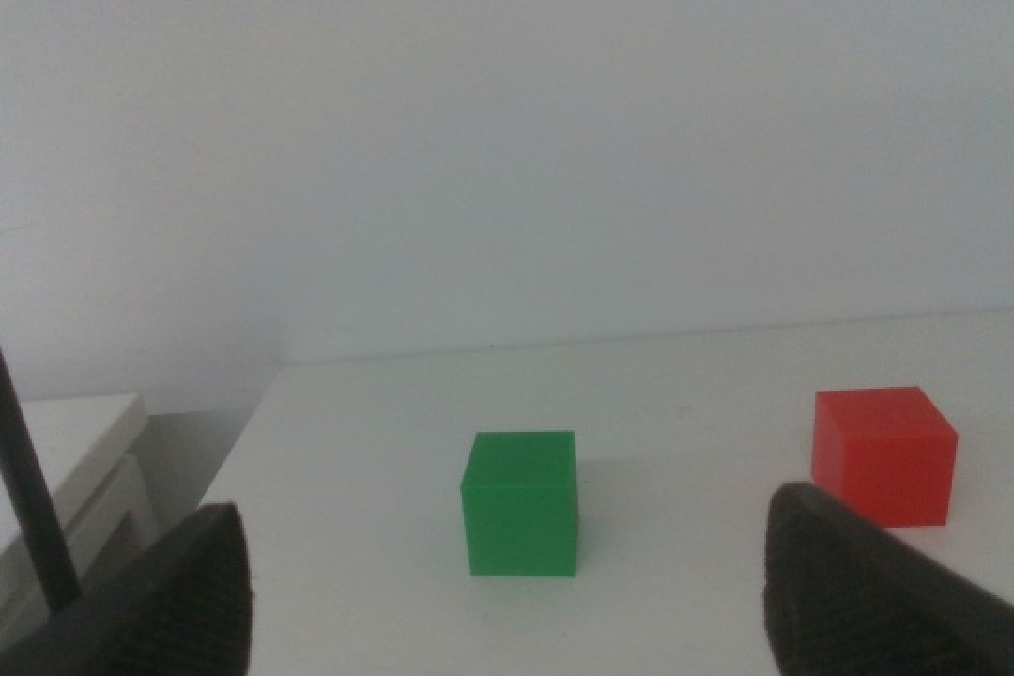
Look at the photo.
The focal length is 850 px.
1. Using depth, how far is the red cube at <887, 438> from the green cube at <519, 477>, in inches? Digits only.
6.7
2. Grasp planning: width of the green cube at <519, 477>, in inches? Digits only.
2.1
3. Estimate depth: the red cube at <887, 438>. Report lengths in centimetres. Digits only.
39.4
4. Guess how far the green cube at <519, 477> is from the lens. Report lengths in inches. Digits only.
15.3
